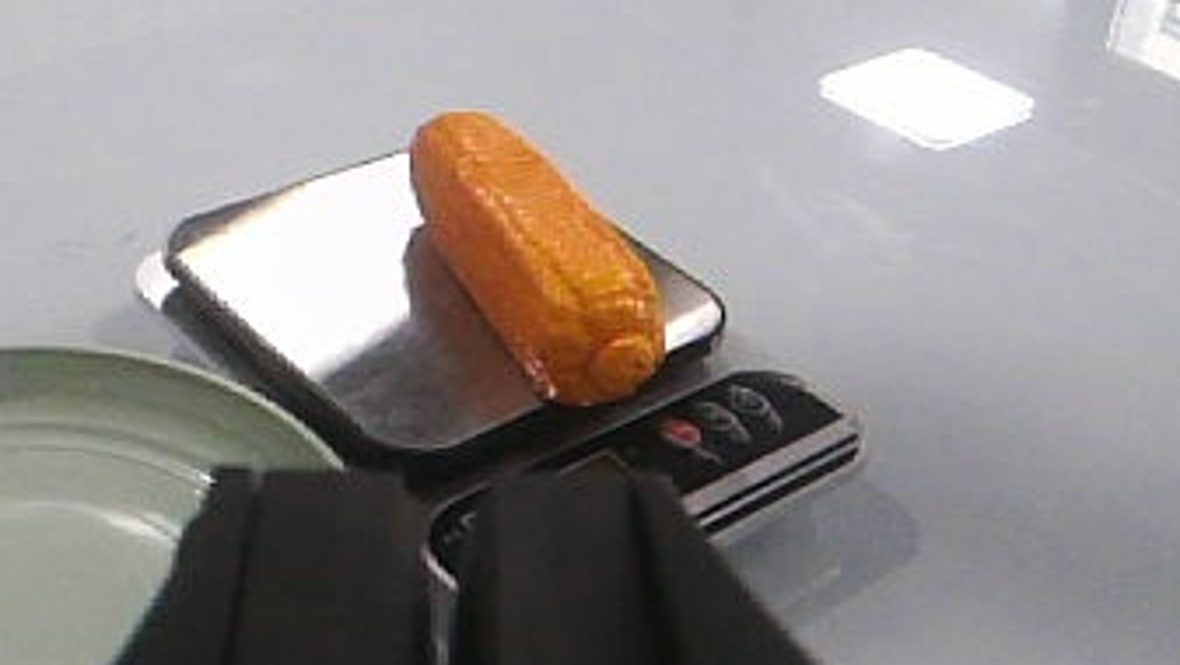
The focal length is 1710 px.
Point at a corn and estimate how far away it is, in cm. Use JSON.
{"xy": [554, 274], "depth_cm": 47.3}
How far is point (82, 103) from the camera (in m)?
0.71
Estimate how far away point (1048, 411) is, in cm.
56.7
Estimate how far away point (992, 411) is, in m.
0.56
